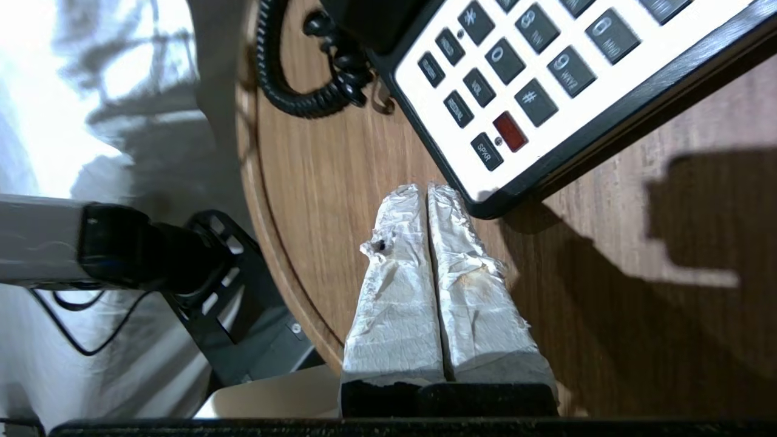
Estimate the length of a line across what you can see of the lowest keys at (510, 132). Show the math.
Actual size ≈ 1.5 cm
Edge pixels: (499, 116), (521, 147)
Size in the image = √((521 - 499)² + (147 - 116)²) = 38 px
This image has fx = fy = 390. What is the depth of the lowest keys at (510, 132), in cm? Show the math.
Depth = focal length · actual size / size in the image = 390 · 1.5 / 38 = 15.4 cm
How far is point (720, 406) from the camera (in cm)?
14.9
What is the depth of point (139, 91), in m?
0.436
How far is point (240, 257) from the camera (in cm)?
54.6
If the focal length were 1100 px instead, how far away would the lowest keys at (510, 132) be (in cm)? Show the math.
Depth = focal length · actual size / size in the image = 1100 · 1.5 / 38 = 43.4 cm
